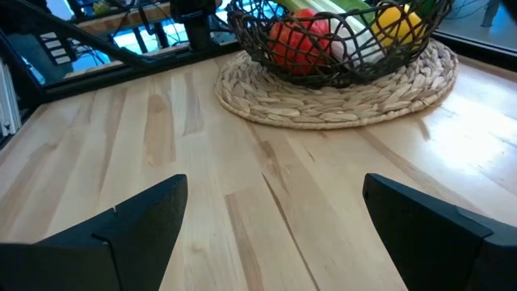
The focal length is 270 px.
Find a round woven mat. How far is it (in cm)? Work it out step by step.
Position in the image: (339, 96)
Edge pixels: (218, 96), (455, 78)
Size in the image = √((455 - 218)² + (96 - 78)²) = 238 px
Actual size ≈ 32.2 cm
Distance from the camera = focal length × actual size / size in the image = 270 × 32.2 / 238 = 36.5 cm
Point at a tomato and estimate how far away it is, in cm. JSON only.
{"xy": [300, 34], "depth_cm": 30.8}
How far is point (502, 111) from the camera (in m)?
0.29
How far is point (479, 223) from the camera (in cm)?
6.6
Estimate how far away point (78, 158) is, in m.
0.34
